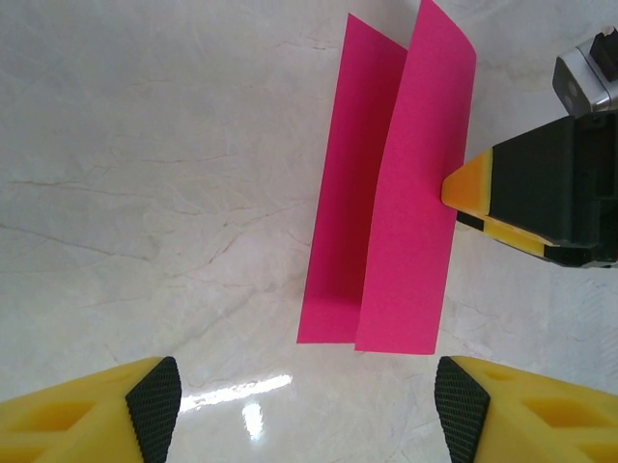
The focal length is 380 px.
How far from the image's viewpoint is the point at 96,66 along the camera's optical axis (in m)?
0.148

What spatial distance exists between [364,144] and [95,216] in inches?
5.91

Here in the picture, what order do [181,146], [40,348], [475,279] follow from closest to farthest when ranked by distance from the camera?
[40,348]
[181,146]
[475,279]

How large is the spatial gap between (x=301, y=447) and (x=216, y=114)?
0.183m

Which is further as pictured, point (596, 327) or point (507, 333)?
point (596, 327)

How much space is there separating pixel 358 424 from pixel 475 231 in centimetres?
16.9

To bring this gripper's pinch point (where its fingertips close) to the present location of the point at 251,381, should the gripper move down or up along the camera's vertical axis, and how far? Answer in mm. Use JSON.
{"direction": "down", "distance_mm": 40}

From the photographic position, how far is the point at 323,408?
0.715 ft

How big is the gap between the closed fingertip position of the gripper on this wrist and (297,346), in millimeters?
117

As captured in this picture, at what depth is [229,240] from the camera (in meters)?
0.182

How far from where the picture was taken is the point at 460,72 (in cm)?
23.8

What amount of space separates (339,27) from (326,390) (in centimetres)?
20.8

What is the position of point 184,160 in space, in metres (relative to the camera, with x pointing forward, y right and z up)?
(0.169, -0.053, 0.032)

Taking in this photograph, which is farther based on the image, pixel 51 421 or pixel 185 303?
pixel 185 303

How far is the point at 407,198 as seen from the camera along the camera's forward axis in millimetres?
212

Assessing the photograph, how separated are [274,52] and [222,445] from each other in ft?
0.647

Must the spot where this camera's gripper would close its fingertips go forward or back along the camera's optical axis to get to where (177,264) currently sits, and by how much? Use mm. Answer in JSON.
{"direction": "forward", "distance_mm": 76}

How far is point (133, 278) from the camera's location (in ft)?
0.520

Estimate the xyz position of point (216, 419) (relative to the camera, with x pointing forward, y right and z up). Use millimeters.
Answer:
(182, -42, -90)

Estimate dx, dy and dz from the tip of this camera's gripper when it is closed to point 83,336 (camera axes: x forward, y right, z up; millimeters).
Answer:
(56, -88, -6)

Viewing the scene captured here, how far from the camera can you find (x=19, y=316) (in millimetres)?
137

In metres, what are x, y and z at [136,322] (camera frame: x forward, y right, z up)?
(0.160, -0.071, -0.038)

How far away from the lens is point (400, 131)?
0.206 m

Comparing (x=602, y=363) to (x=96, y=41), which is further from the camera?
(x=602, y=363)

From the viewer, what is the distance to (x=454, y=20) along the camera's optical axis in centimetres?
27.2

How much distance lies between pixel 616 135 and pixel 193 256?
0.654ft

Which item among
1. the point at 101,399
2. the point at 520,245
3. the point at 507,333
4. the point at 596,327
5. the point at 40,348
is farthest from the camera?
the point at 596,327
